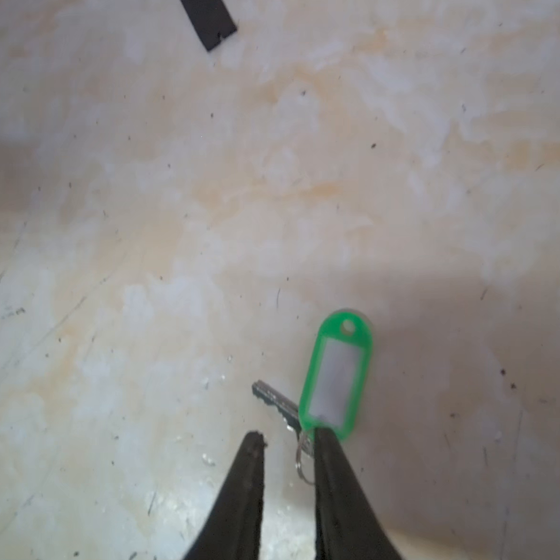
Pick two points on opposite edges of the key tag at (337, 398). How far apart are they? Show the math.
Real span ≈ 2.3 cm
Edge pixels: (302, 390), (359, 404)
Apparent span = √((359 − 302)² + (404 − 390)²) = 59 px
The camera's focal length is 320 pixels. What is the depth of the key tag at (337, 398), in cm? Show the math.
Distance = focal length × real span ÷ apparent span = 320 × 2.3 ÷ 59 = 12.5 cm
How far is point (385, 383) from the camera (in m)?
0.128
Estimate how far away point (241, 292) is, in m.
0.149
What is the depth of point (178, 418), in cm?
14.4
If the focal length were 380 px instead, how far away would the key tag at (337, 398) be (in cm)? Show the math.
Distance = focal length × real span ÷ apparent span = 380 × 2.3 ÷ 59 = 14.8 cm
